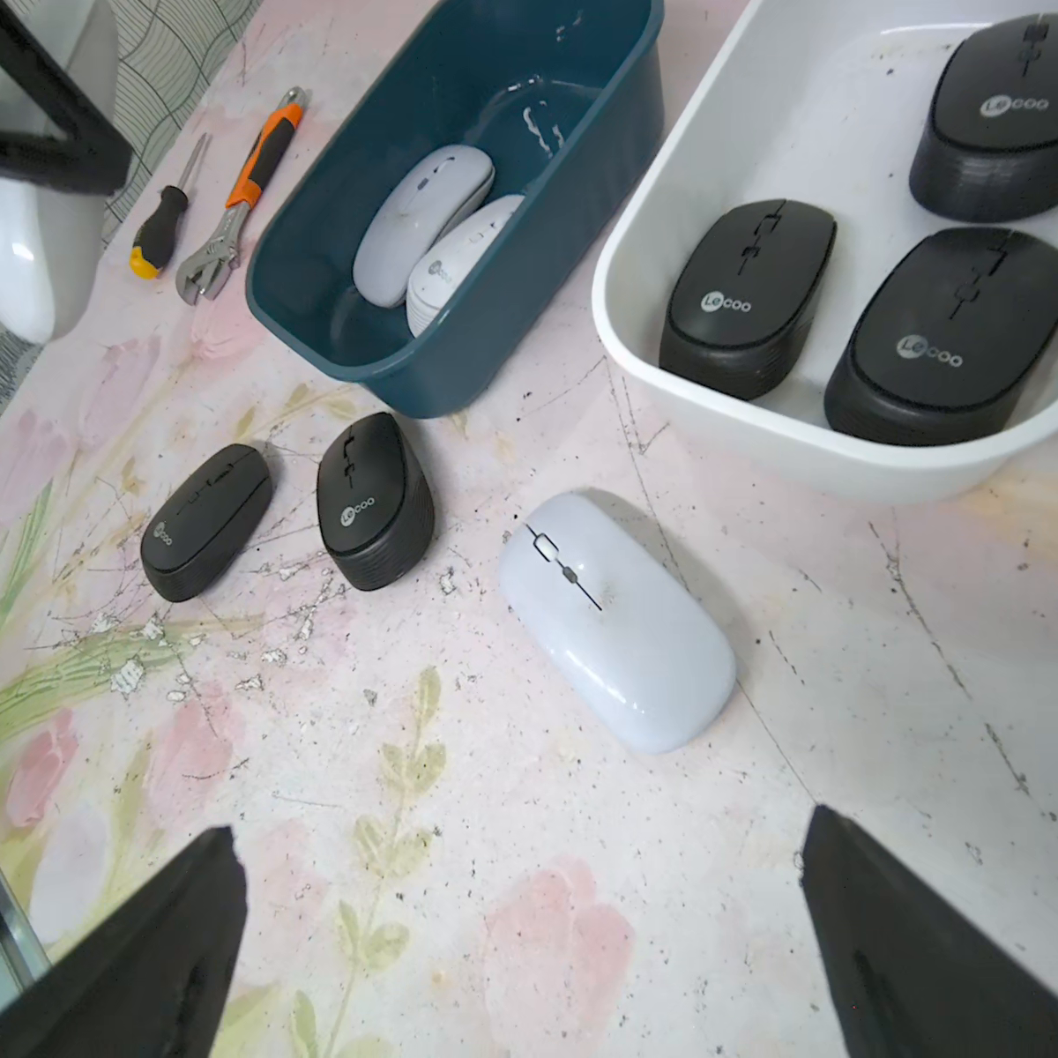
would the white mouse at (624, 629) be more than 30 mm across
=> yes
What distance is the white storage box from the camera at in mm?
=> The white storage box has a depth from the camera of 297 mm.
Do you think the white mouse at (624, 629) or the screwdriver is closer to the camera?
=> Between the white mouse at (624, 629) and the screwdriver, the one more in the foreground is the white mouse.
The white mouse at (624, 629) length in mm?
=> Along its longest axis, the white mouse at (624, 629) measures 108 mm.
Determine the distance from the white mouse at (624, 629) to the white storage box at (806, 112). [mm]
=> As the crow flies, the white mouse at (624, 629) to the white storage box at (806, 112) is 262 mm.
